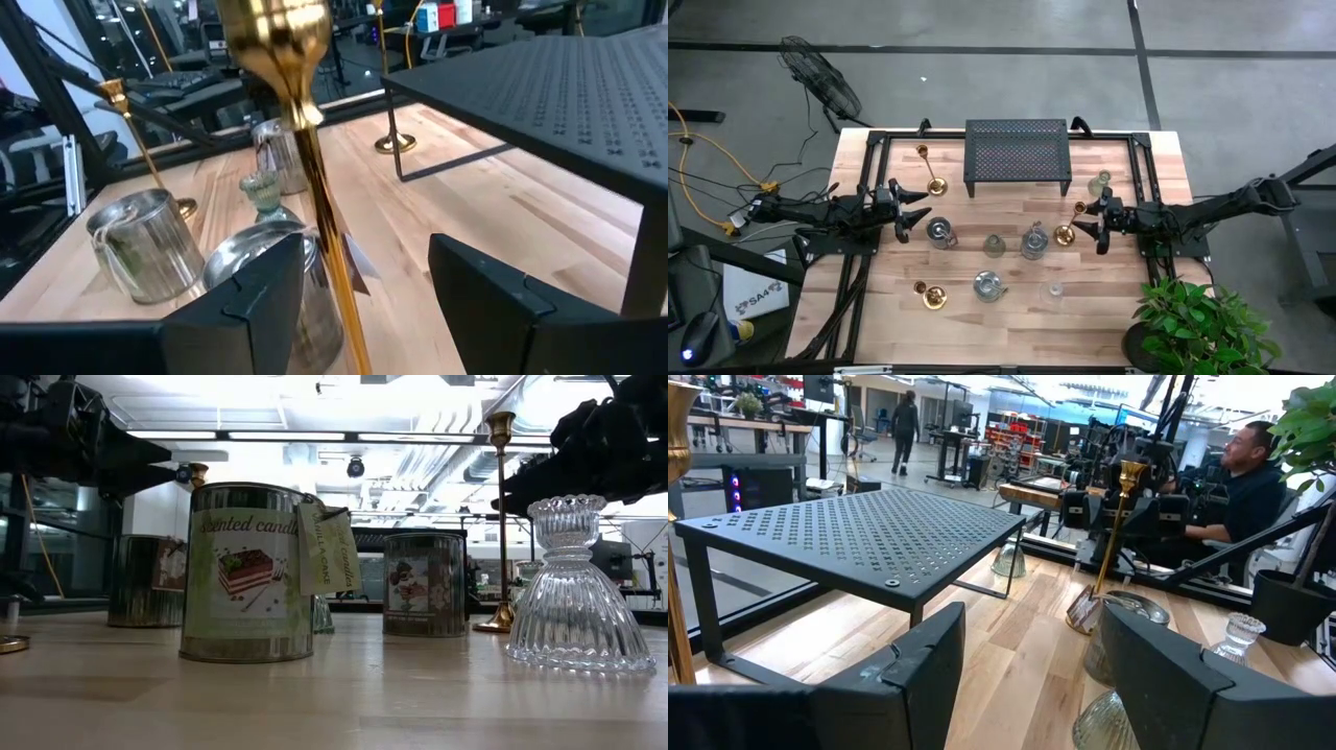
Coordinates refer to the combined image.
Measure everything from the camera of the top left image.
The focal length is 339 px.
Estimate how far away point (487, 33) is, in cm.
336.6
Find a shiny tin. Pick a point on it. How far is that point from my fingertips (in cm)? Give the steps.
Where the fingertips would meet: pixel (374, 245), depth ≈ 10.9 cm
Shiny tin: pixel (146, 255), depth ≈ 31.1 cm
Ahead = object depth - fingertip depth = 31.1 - 10.9 = 20.2 cm
Right of the fingertips ≈ -19.1 cm
Down from the fingertips ≈ 4.4 cm
Total distance = √(ahead² + right² + down²) = √(20.2² + (-19.1)² + 4.4²) = 28.1 cm
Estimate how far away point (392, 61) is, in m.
3.690
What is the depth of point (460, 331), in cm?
8.5
